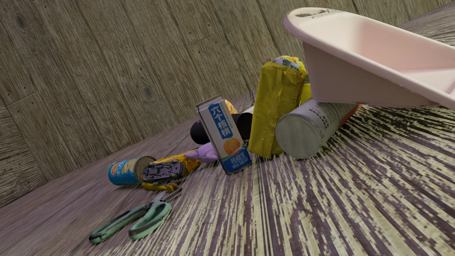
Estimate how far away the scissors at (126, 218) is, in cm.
53.6
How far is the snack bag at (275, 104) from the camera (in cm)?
62.2
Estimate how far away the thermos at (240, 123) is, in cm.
80.8
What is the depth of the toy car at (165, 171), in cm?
67.9
